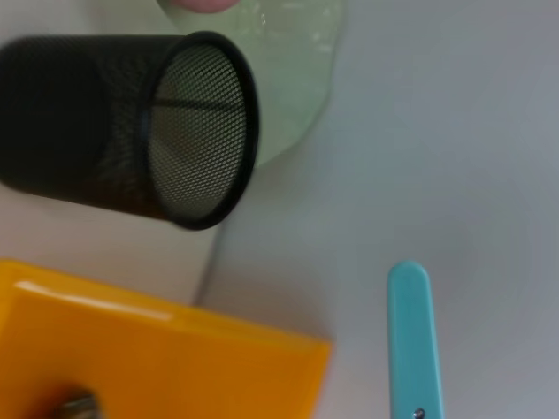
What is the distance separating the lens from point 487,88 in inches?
15.78

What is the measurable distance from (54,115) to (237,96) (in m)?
0.083

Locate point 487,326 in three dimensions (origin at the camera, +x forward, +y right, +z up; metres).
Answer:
(0.346, 0.134, -0.076)

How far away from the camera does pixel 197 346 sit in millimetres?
388

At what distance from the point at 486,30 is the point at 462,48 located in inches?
0.86

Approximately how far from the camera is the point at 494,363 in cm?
33.7

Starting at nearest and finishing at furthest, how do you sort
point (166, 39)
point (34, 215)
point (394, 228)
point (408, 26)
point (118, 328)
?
point (166, 39), point (34, 215), point (118, 328), point (394, 228), point (408, 26)

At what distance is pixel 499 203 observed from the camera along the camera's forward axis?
369mm

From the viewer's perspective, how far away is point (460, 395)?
0.339 m

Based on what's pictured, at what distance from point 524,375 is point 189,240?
24.3cm

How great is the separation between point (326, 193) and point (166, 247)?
0.432 feet

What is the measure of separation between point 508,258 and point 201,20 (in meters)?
0.259

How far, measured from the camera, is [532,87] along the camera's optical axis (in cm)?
38.7

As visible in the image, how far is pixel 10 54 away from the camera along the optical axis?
9.39 inches

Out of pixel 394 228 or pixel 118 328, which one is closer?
pixel 118 328

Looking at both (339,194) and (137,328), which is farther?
(339,194)

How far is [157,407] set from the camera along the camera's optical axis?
0.380m

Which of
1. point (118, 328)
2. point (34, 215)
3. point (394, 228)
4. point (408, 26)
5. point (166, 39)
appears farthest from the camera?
point (408, 26)

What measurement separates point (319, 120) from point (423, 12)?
0.401 feet

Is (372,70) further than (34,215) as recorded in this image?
Yes

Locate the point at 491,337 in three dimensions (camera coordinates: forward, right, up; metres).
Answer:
(0.343, 0.135, -0.082)

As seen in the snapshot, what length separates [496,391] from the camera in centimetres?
33.2

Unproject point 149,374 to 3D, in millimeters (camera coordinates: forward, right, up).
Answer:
(375, -90, -115)
